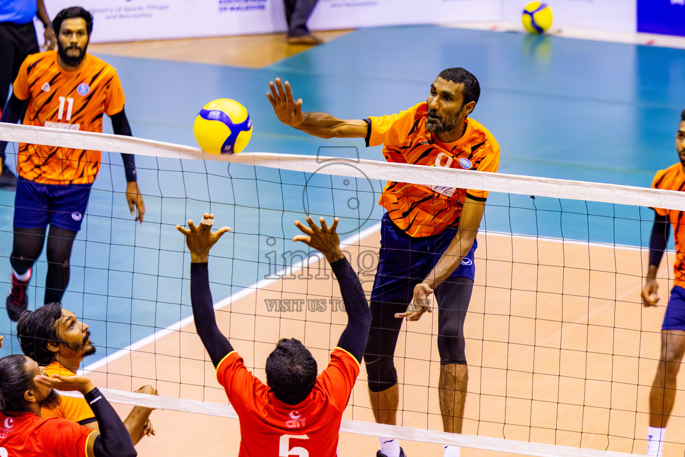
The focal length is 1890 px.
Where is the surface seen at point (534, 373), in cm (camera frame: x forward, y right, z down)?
(1372, 140, 106)

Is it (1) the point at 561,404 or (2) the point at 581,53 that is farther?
(2) the point at 581,53

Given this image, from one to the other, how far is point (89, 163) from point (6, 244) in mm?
4237

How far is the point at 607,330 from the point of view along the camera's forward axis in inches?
596

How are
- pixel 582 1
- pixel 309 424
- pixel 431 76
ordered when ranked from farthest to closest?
pixel 582 1 → pixel 431 76 → pixel 309 424

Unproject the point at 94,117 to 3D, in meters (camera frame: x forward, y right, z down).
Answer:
(14.03, -1.85, -0.83)

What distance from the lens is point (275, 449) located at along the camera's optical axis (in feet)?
26.8

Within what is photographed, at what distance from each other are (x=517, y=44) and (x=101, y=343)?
18.3 metres

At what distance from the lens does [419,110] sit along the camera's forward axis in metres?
11.2

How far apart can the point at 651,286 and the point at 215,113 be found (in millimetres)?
3445

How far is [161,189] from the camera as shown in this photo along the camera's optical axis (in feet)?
67.4

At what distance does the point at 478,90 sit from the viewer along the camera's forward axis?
35.6ft

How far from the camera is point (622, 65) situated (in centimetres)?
2988

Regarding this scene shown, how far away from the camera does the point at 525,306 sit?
622 inches

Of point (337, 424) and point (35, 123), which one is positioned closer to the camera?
point (337, 424)

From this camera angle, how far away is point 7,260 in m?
17.3

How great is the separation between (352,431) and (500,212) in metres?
9.41

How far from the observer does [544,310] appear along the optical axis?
15.7 metres

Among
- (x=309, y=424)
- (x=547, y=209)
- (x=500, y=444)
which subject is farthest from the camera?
(x=547, y=209)

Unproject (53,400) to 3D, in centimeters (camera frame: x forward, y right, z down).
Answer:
(883, -135, 81)

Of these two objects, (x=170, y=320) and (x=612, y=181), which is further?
(x=612, y=181)

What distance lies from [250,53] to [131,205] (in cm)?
1693

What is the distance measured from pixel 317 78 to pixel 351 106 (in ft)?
8.87
